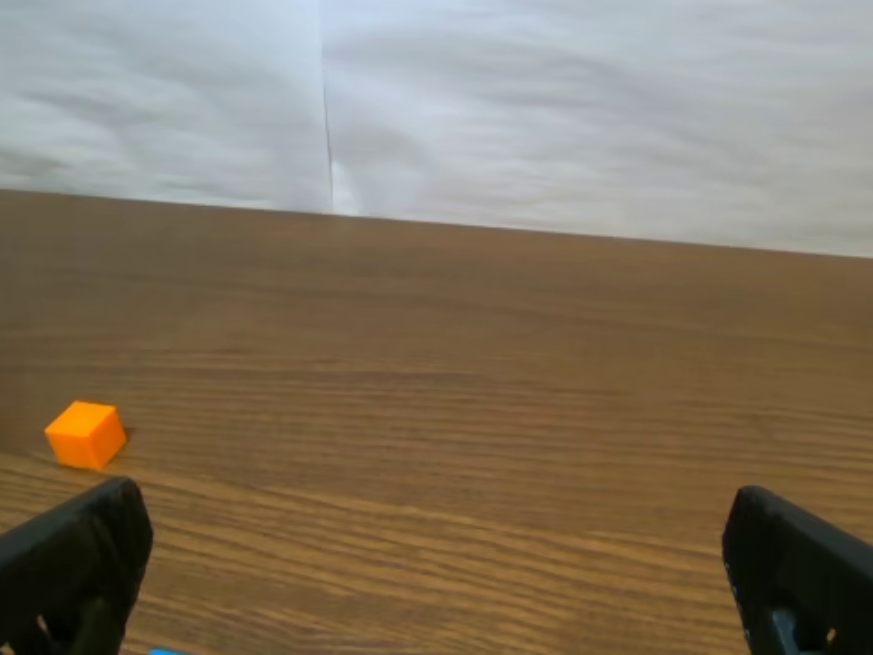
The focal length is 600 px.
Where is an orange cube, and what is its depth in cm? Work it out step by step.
Pixel: (86, 433)
Edges: (59, 463), (116, 406)
Apparent span = sqrt((116 - 59)^2 + (463 - 406)^2) = 81 px
Actual span: about 4.5 cm
Distance = focal length * actual span / apparent span = 600 * 4.5 / 81 = 33.3 cm
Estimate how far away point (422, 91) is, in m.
0.58
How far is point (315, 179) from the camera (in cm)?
64.7
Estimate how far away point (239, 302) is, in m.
0.50
